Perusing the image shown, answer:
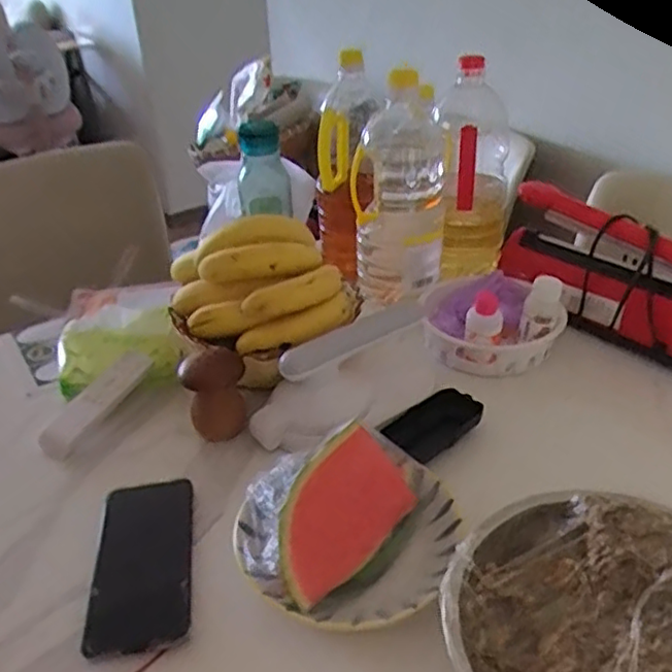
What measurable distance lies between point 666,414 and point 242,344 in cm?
41.8

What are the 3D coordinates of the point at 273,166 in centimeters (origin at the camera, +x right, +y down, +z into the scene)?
(-7.2, -19.6, 76.7)

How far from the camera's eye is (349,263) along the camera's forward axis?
2.905ft

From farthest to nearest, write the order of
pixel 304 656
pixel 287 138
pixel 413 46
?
pixel 413 46 > pixel 287 138 > pixel 304 656

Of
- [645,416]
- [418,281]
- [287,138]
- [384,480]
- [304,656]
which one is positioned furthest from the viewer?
[287,138]

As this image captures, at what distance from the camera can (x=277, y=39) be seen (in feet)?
4.866

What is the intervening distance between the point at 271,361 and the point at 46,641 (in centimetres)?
28.9

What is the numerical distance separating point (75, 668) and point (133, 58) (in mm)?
1940

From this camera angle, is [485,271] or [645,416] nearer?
[645,416]

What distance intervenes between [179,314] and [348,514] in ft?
0.972

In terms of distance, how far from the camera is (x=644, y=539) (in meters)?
0.427

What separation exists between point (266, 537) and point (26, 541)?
21.3cm

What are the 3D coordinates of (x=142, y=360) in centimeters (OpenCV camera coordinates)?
(-19.9, 2.5, 68.5)

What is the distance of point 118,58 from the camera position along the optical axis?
1953 mm

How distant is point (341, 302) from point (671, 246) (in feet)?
1.125

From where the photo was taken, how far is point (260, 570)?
0.477 meters

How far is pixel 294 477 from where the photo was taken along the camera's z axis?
0.520 metres

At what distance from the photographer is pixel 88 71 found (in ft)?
6.088

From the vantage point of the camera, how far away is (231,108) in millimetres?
1385

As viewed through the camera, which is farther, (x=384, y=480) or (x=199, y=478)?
(x=199, y=478)

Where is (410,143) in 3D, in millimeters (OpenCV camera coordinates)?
(83, -213, 734)

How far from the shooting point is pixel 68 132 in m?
1.913

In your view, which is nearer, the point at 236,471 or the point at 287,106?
the point at 236,471
